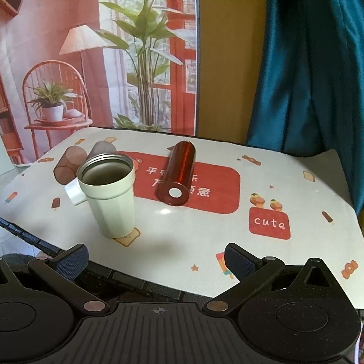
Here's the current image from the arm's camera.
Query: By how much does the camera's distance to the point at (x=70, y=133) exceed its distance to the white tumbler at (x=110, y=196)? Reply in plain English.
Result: Just about 67cm.
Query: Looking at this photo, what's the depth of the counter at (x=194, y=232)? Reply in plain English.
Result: Roughly 38cm from the viewpoint.
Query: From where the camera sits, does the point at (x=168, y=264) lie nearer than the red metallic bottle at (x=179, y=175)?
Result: yep
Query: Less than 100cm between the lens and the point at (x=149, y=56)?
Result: yep
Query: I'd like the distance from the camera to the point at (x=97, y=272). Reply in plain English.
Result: Approximately 30cm.
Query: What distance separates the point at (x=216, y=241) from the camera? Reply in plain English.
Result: It's about 37cm away.
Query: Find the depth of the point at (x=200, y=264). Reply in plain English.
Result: It's 33cm away.
